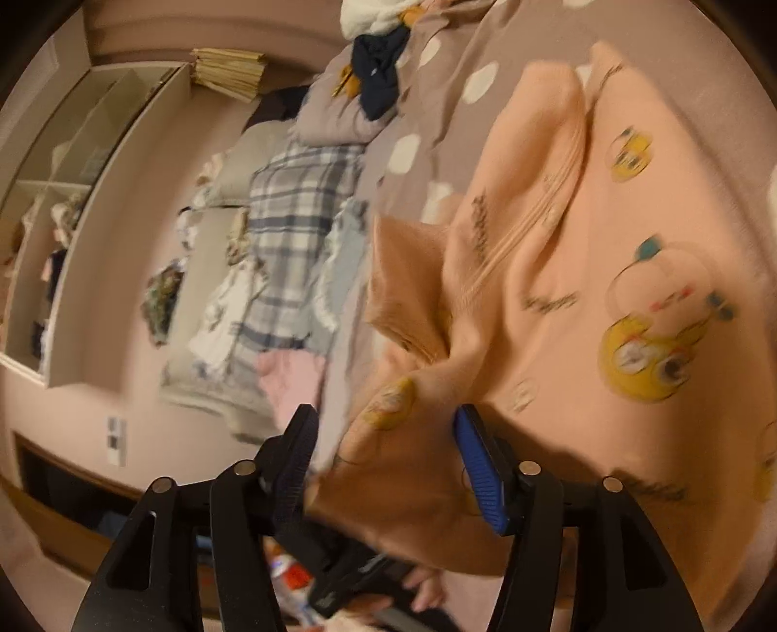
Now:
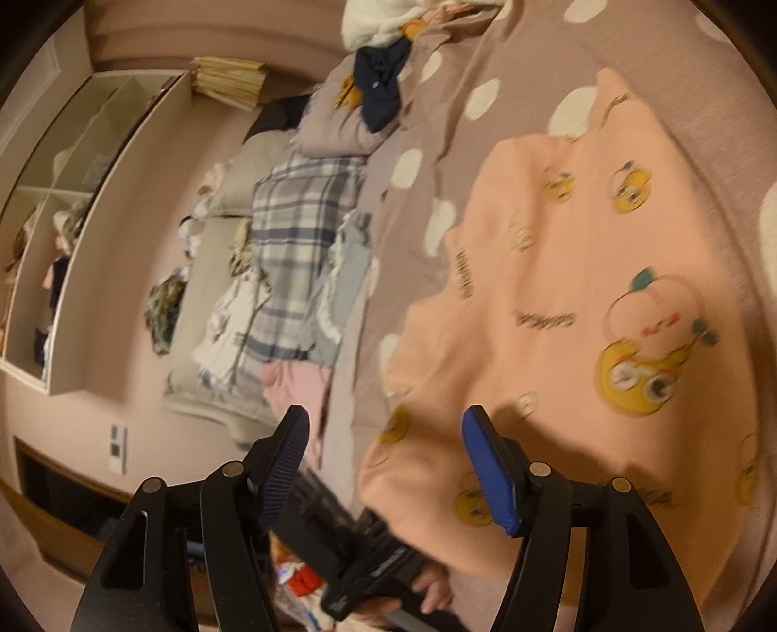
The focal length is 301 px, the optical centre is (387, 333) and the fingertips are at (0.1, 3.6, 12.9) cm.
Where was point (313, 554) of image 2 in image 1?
[300, 546]
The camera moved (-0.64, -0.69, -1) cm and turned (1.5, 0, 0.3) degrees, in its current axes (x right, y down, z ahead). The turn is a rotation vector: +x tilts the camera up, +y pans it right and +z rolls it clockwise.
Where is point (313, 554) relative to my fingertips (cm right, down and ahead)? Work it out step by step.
Match in image 1: (300, 546)
Lens distortion: too large to triangulate
Estimated depth ≈ 14.8 cm
Right of the camera ≈ -4.6 cm
Down from the camera ≈ 13.9 cm
Offset = (right, down, depth) - fingertips = (-4.6, 13.9, 14.8) - (0.1, 3.6, 12.9) = (-4.7, 10.3, 1.9) cm
Between the fingers? no
